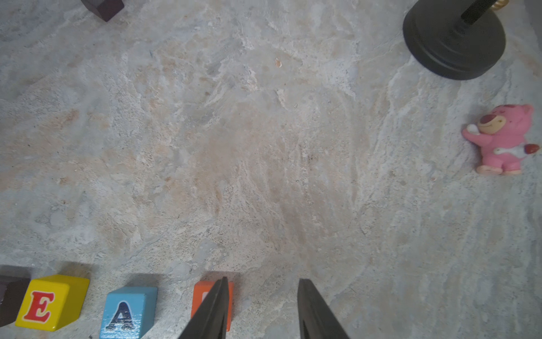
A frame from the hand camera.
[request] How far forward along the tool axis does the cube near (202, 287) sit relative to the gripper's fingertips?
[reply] 3.8 cm
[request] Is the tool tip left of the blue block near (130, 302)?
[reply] nope
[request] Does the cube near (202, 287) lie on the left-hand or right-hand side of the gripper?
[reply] left
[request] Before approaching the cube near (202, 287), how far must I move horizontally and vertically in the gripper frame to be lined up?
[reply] left: 5.0 cm; down: 5.3 cm
